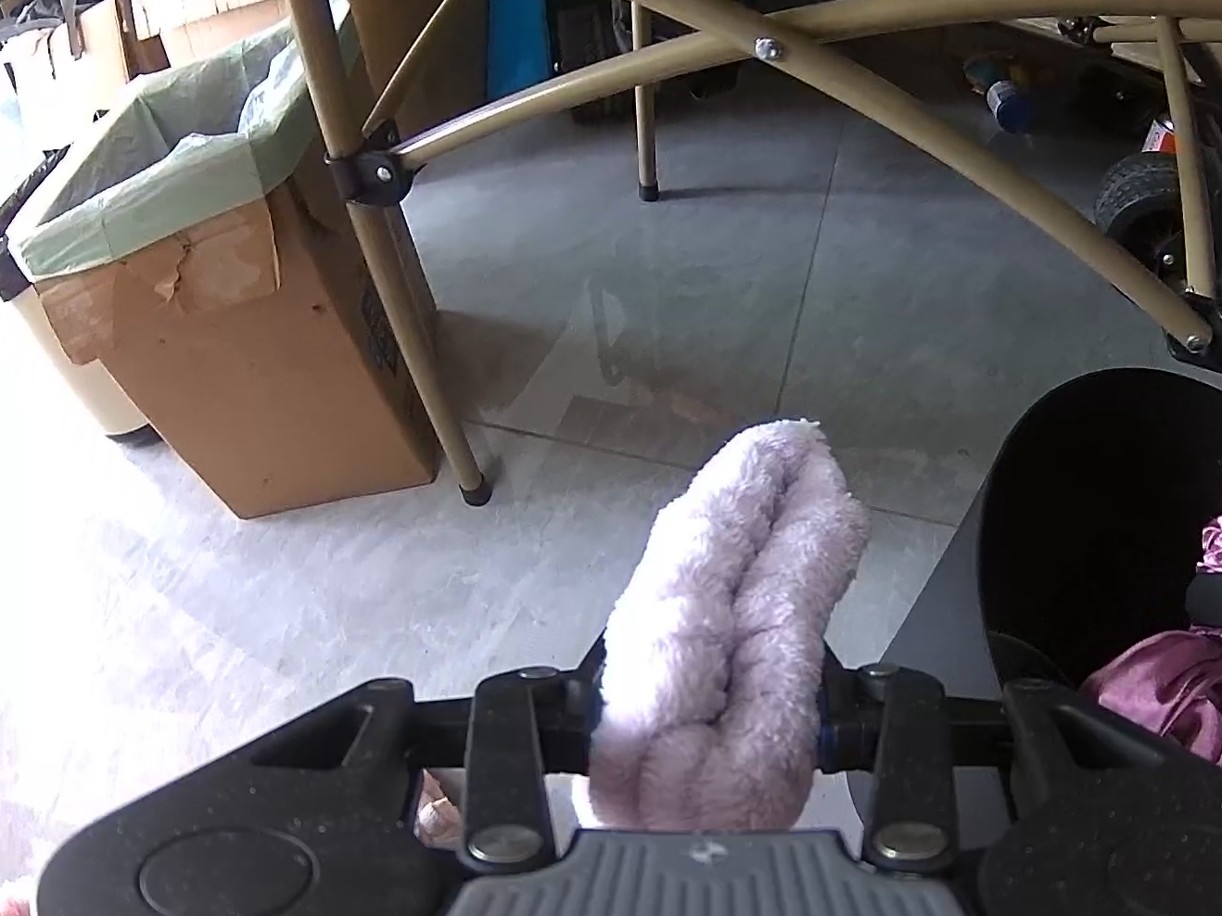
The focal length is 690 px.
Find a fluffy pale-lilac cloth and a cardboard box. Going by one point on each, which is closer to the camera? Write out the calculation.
Fluffy pale-lilac cloth: pixel (707, 732), depth ~ 9.8 cm
Cardboard box: pixel (244, 330), depth ~ 36.1 cm
Comparison: 9.8 < 36.1
Closer: fluffy pale-lilac cloth
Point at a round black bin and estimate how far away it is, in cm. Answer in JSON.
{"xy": [1099, 493], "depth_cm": 32.2}
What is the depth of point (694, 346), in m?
0.636
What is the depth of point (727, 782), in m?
0.092
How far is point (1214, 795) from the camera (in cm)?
5.7
